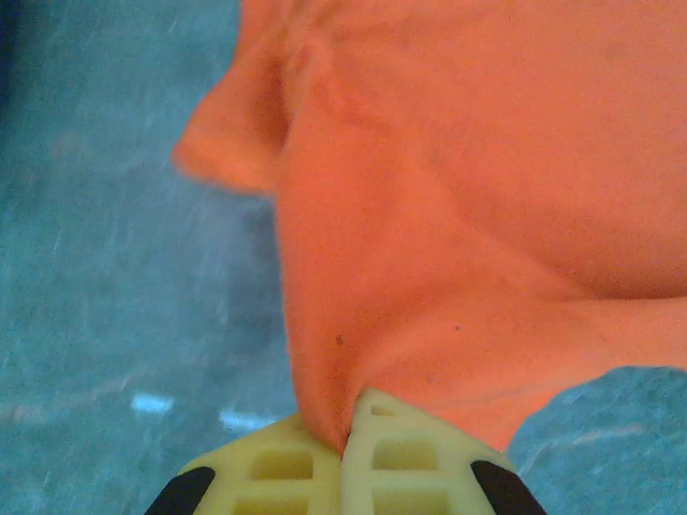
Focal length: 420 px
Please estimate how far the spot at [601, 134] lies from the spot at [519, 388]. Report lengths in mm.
171 mm.
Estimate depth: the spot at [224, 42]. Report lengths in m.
0.232 m.
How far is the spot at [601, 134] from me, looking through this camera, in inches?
10.6 in.
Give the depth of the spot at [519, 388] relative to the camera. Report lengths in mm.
263 mm.
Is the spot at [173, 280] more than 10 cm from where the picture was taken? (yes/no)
Yes.
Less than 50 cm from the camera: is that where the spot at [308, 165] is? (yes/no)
Yes.
